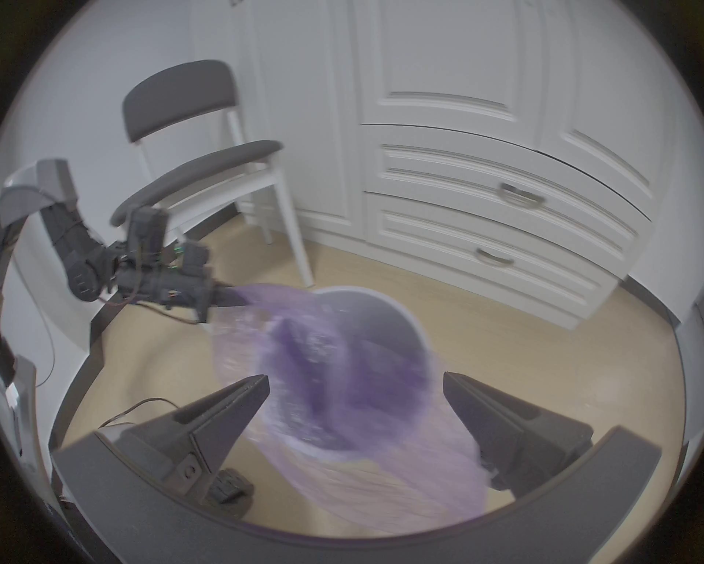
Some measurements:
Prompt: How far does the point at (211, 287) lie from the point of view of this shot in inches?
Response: 8.9

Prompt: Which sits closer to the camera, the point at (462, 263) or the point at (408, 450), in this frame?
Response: point at (408, 450)

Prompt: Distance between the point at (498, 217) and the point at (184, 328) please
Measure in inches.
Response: 39.7

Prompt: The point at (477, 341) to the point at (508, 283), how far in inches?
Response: 7.7

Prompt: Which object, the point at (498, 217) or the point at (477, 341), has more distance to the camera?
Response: point at (477, 341)

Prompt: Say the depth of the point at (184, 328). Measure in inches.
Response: 20.8

